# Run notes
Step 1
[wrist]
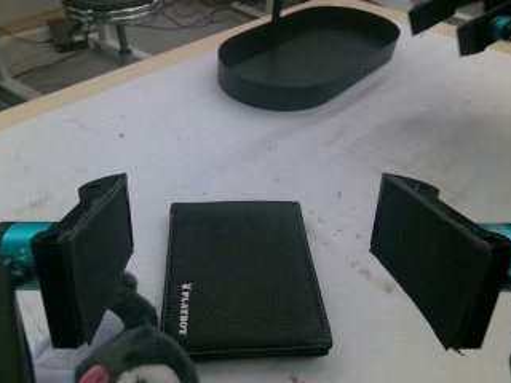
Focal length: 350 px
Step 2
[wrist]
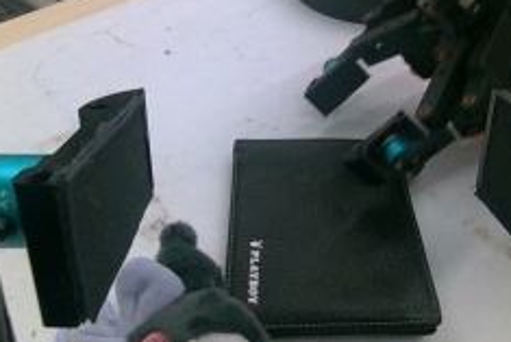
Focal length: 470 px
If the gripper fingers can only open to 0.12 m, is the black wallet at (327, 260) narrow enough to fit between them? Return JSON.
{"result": true}
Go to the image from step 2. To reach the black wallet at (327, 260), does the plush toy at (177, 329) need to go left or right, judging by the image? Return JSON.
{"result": "right"}
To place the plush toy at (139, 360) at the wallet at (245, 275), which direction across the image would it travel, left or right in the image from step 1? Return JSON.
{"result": "right"}
